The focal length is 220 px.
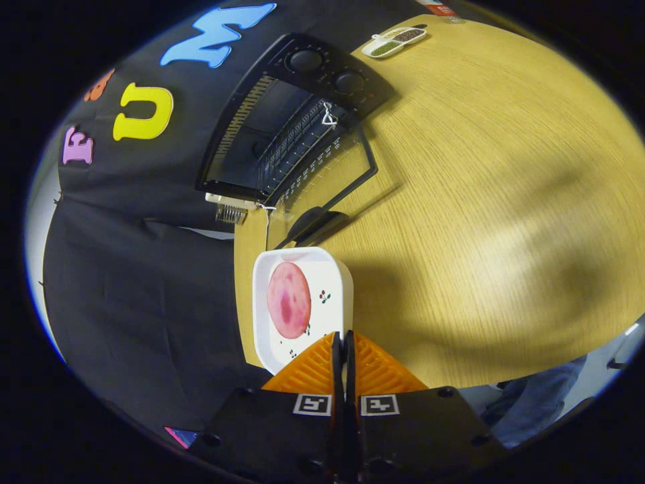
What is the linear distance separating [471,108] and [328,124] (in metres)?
0.173

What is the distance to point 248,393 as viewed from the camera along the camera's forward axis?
2.45 inches

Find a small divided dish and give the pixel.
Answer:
(394, 42)

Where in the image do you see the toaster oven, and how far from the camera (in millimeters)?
(289, 124), 410 millimeters

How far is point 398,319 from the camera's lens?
20.4cm

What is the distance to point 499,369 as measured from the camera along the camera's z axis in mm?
106

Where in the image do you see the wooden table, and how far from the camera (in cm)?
(491,202), 13.9 cm

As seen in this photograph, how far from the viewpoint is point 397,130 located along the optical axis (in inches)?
9.02

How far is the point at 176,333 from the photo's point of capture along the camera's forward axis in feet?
2.199

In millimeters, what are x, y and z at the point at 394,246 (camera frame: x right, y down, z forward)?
(74, 5, 219)

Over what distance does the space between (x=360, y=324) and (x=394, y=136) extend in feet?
0.878

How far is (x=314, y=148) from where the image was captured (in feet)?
0.935

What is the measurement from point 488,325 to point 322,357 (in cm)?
13.5

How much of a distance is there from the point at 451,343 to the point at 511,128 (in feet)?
0.776

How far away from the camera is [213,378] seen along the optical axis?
2.118 ft

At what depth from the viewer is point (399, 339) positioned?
198 mm

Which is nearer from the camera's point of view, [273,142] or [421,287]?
[421,287]

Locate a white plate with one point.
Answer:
(304, 306)

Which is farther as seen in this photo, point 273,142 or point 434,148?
point 273,142

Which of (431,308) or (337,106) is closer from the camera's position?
(431,308)

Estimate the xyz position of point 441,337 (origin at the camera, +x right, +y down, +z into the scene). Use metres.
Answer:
(0.106, 0.100, 0.162)
